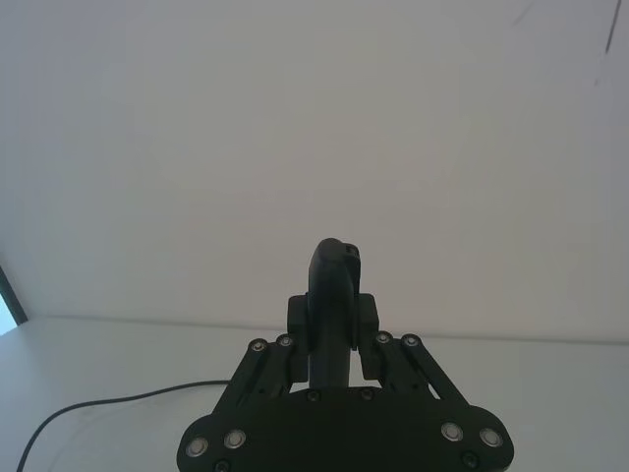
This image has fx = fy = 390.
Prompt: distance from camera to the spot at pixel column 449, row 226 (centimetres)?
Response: 45.7

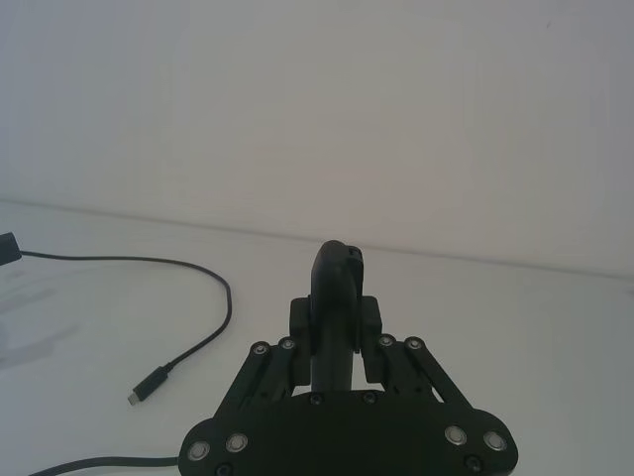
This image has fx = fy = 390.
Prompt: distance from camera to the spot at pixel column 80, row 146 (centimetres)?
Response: 60.3

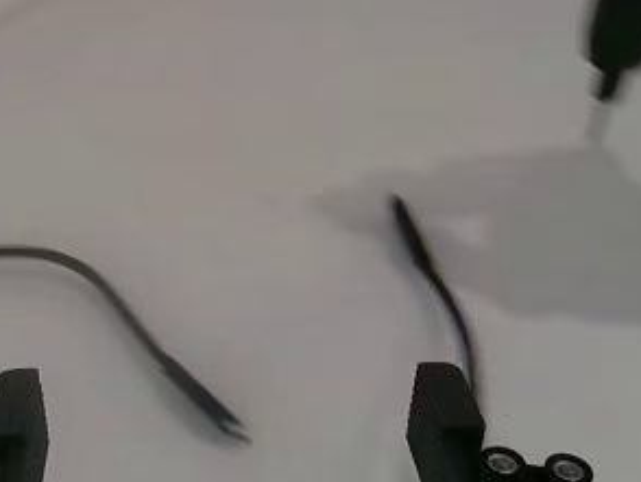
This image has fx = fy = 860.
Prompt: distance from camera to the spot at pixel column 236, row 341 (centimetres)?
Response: 31.4

